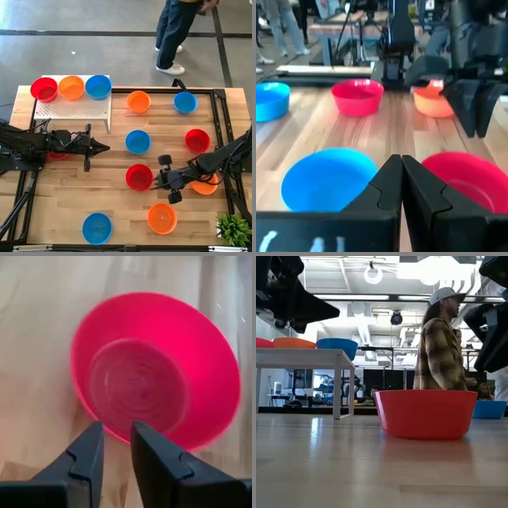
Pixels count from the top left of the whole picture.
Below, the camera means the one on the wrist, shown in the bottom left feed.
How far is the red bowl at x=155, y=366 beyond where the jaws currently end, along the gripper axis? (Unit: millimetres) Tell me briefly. Close to 109 mm.
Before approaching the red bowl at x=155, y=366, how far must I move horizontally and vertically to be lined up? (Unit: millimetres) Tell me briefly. Just 39 mm to the right and 1 mm up.
